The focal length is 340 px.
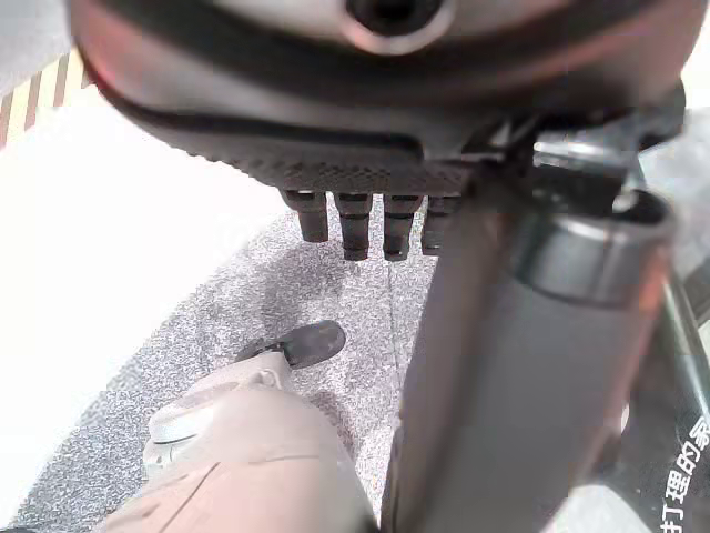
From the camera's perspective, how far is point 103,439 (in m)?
0.56

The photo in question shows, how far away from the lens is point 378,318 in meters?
0.64

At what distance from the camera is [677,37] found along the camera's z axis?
0.05 meters

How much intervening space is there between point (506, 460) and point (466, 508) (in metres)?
0.02

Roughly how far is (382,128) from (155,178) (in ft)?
2.22

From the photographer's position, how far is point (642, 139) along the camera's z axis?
0.201 feet

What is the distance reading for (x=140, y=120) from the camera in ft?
0.21

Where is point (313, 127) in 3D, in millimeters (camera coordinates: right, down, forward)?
(-11, -28, 62)

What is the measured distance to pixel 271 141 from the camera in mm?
66

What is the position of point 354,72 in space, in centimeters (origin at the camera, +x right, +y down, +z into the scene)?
(-0.3, -3.3, 5.4)

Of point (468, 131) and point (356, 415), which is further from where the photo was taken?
point (356, 415)

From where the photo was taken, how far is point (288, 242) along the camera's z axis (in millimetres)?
620

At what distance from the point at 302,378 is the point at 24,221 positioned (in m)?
0.54

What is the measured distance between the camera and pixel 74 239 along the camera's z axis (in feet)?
1.89

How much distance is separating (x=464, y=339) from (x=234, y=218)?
61.9 centimetres

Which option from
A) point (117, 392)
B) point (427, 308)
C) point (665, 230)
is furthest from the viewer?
point (117, 392)

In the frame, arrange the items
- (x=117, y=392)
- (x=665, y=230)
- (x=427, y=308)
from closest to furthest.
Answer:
(x=665, y=230) < (x=427, y=308) < (x=117, y=392)

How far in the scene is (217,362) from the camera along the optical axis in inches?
23.36

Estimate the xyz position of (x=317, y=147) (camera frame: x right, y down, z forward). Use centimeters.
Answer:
(-1.0, -2.6, 6.7)

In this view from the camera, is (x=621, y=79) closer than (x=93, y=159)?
Yes

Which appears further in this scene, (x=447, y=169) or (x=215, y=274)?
(x=215, y=274)

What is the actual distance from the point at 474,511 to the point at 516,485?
0.01 meters
